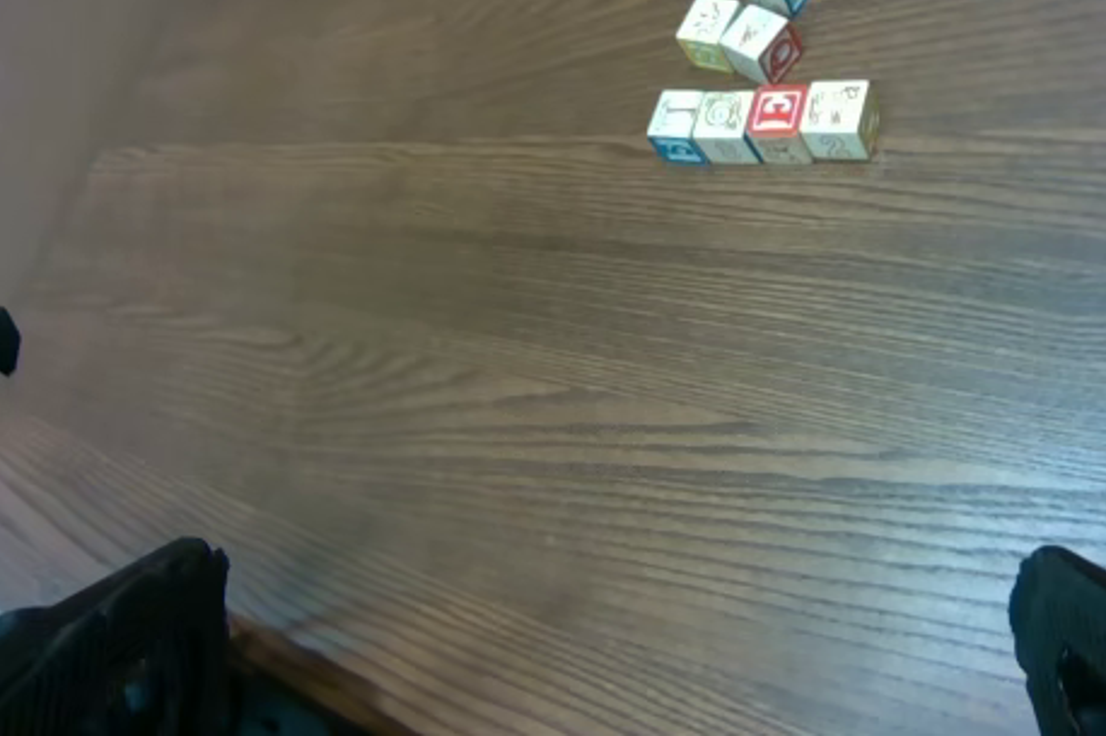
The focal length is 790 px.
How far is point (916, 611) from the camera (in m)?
0.319
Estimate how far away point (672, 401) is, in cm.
40.9
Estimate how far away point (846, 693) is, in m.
0.320
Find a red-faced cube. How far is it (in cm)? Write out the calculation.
Position in the image: (778, 97)
Edge pixels: (779, 85), (779, 162)
Span in the image = 162 - 85 = 77 px
Actual span ~ 4.0 cm
Distance = focal length * actual span / span in the image = 790 * 4.0 / 77 = 41.0 cm
